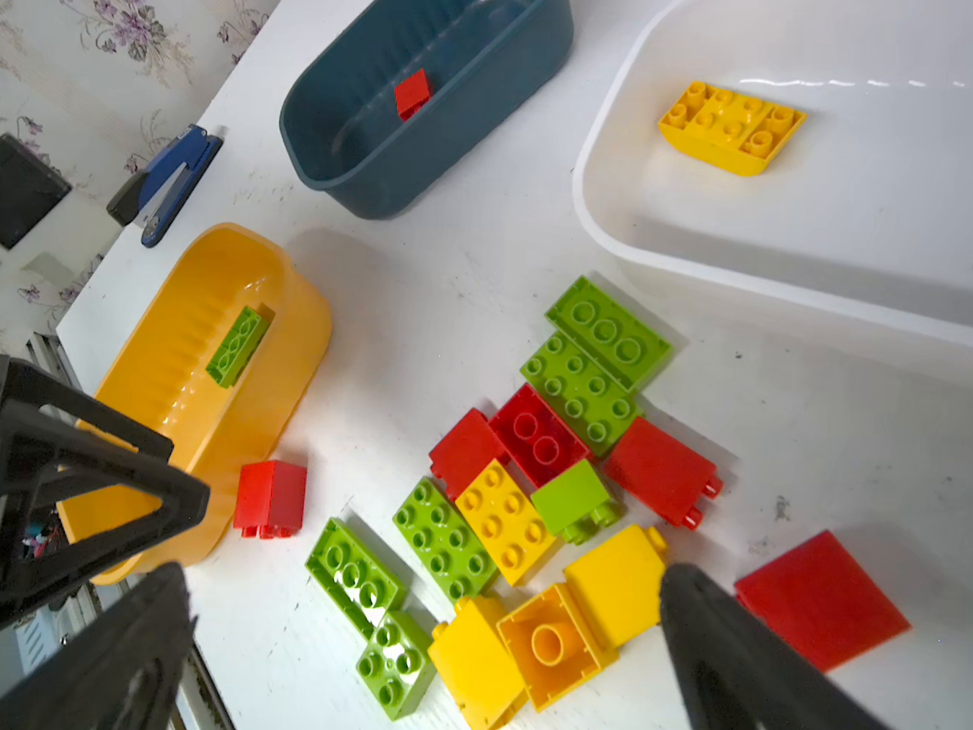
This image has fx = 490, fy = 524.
Input: If only the left half of the picture were blacked out, would the white tray located at (x=909, y=244) be mostly blacked out too?
Output: No
Input: To get farther from the yellow brick located at (x=615, y=577), which way should the gripper slide sideways in the camera's view, left or right?
Output: Left
Input: Would it be wrong to say the part of the white tray located at (x=909, y=244) is in the left half of the picture?
Output: Yes
Input: Reading the objects left to right like words in a sentence, does the oblong green lego located at (x=577, y=388) come before or after the green brick located at (x=428, y=520)?
Output: After
